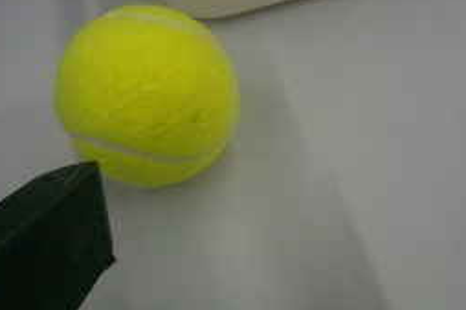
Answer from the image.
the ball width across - 6.2 cm
